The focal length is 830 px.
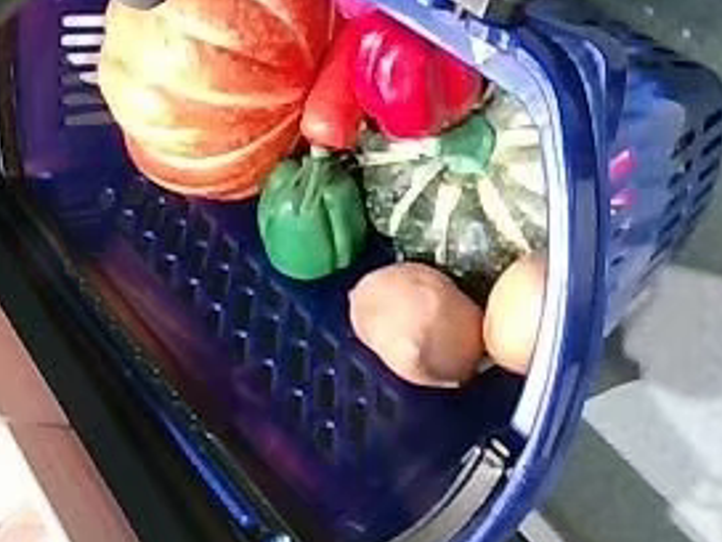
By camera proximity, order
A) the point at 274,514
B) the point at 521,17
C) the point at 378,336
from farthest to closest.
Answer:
1. the point at 378,336
2. the point at 274,514
3. the point at 521,17

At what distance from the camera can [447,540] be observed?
1.234ft

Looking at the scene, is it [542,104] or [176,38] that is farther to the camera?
[176,38]

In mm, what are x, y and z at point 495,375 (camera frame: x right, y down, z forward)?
(81, 63, 533)

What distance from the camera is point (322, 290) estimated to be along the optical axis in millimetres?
590

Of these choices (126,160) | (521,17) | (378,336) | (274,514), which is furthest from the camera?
(126,160)

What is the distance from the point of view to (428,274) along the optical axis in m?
0.537

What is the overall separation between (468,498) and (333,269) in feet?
0.800

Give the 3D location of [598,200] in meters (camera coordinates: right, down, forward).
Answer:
(0.085, -0.026, 0.308)

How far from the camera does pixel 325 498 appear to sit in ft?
1.530

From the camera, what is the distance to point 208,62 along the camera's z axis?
497 mm

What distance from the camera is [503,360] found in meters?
0.506

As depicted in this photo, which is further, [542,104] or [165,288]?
[165,288]

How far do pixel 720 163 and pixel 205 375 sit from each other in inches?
15.16

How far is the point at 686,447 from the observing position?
68.7 cm

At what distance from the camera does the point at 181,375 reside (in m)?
0.506

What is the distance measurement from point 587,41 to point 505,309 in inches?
8.73

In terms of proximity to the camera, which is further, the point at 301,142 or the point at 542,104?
the point at 301,142

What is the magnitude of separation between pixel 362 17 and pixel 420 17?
17.4 cm

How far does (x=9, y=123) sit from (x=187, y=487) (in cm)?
29.9

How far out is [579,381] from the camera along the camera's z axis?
1.095 ft

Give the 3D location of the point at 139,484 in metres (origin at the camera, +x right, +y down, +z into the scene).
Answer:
(-0.118, 0.113, 0.463)

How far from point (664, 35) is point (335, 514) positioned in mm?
400
